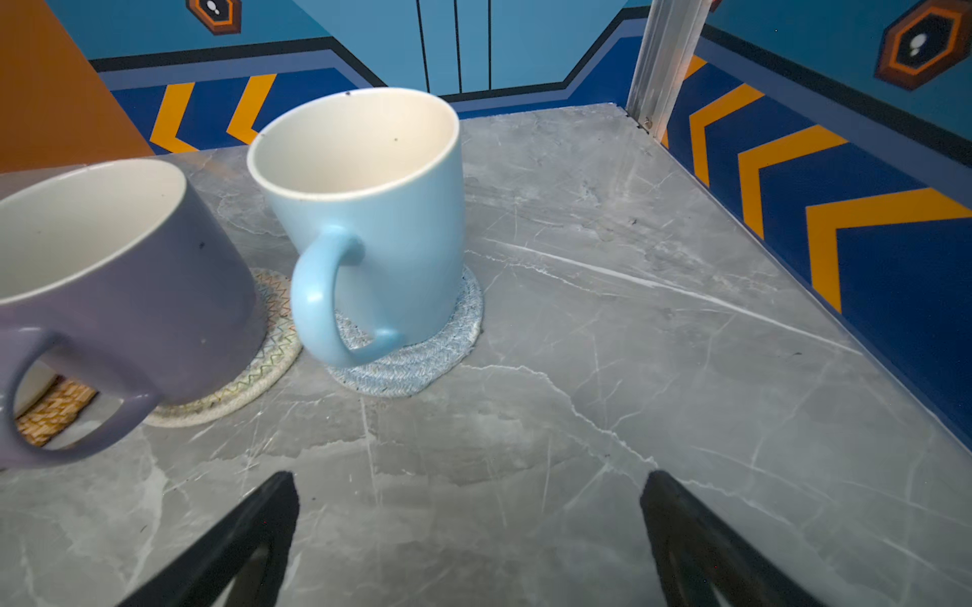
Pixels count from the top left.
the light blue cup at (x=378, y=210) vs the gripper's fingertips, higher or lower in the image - higher
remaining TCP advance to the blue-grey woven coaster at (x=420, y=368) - 9.0 centimetres
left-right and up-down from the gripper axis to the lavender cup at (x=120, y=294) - left: 13.1 centimetres, up: 3.0 centimetres
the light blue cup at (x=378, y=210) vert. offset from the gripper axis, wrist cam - up: 5.9 centimetres
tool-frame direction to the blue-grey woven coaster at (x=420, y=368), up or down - down
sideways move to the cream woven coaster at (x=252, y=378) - left: 12.0 centimetres
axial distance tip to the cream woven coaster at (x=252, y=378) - 8.8 centimetres
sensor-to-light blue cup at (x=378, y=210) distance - 11.5 centimetres
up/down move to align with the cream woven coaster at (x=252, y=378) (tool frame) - down: 3.6 centimetres
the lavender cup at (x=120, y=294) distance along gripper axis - 5.4 centimetres
